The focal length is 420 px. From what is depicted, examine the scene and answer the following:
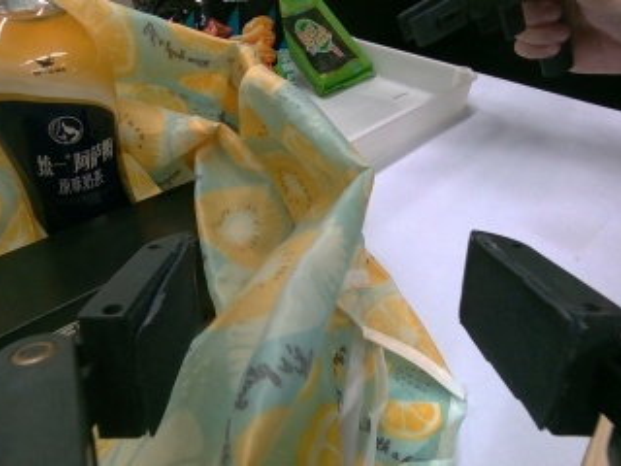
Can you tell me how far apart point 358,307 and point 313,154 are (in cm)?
7.9

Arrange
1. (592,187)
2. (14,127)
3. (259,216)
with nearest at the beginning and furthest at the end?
(14,127) → (259,216) → (592,187)

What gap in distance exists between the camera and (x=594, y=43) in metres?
0.358

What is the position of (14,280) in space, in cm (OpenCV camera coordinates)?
(-11.5, 1.9, 15.7)

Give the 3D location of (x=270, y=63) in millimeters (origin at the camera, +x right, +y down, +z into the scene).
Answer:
(-39, -163, 402)

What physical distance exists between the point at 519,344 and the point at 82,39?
18.8 centimetres

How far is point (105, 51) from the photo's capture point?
0.179 meters

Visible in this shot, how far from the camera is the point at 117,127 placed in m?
0.191

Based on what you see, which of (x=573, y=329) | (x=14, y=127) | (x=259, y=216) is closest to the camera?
(x=573, y=329)

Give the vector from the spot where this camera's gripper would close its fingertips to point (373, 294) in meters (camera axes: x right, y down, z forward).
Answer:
(0.028, 0.024, 0.106)

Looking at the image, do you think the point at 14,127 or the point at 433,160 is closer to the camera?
the point at 14,127

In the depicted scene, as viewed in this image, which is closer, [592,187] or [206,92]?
[206,92]

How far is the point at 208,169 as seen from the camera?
20.7 centimetres

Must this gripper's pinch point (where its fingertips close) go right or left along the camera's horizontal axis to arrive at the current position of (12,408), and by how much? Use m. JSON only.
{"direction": "left", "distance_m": 0.042}

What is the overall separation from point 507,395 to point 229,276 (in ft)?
0.491

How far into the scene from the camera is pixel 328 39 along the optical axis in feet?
1.752

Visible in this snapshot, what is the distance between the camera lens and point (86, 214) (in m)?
0.195

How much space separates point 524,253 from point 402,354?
11.5 centimetres

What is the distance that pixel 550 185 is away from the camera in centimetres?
39.1

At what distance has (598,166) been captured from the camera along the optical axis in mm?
430

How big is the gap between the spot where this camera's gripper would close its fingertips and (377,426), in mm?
88

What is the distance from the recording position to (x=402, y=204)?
13.62 inches

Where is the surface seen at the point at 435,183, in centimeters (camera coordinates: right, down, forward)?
(11.0, -4.4, 37.8)

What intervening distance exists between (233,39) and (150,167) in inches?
8.35

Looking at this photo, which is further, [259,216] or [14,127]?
[259,216]

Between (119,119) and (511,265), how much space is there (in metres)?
0.192

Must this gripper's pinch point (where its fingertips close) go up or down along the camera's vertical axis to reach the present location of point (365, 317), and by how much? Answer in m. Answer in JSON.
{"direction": "down", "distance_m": 0.034}
